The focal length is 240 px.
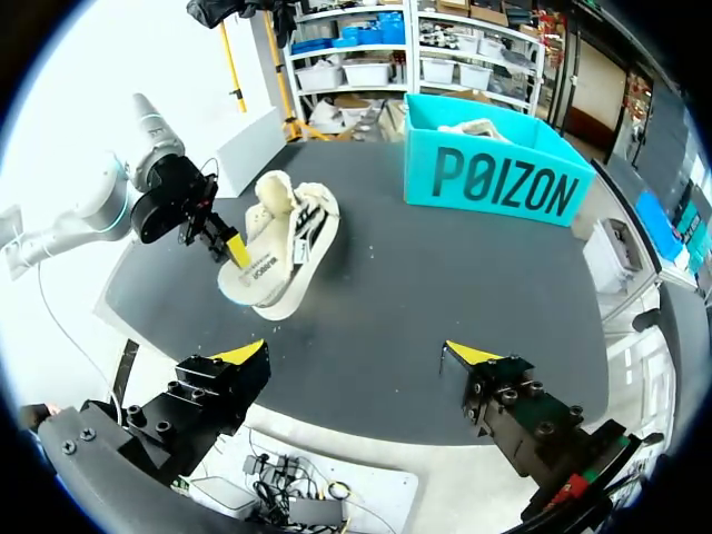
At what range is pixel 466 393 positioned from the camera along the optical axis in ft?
0.264

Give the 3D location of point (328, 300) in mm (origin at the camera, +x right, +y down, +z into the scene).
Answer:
(-40, 51, 328)

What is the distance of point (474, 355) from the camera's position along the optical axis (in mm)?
92

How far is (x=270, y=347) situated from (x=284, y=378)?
0.159 feet

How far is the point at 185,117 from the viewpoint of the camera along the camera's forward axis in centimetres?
113.8

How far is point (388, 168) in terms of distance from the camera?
521 millimetres

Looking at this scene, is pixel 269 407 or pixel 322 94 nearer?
pixel 269 407

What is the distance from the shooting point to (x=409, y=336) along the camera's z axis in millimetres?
286

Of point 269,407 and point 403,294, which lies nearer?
point 269,407

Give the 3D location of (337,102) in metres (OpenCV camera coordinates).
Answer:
(-0.211, -1.738, 2.091)

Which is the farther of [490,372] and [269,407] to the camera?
[269,407]

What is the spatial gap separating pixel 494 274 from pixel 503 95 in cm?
230.5

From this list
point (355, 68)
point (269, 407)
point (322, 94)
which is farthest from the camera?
point (322, 94)

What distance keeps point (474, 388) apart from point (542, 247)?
0.418m

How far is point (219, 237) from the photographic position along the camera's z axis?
242 mm

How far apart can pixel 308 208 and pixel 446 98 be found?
0.476 m

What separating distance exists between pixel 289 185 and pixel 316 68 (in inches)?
85.62

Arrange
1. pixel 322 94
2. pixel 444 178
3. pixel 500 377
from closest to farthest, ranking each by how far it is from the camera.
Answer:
1. pixel 500 377
2. pixel 444 178
3. pixel 322 94

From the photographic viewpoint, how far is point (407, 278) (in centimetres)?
33.8

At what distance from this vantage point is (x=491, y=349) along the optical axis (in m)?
0.260

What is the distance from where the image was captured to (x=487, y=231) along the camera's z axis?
0.378 m

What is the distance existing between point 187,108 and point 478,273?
204.5 cm

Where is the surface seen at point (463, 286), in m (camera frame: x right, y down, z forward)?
(0.156, 0.032, 0.320)
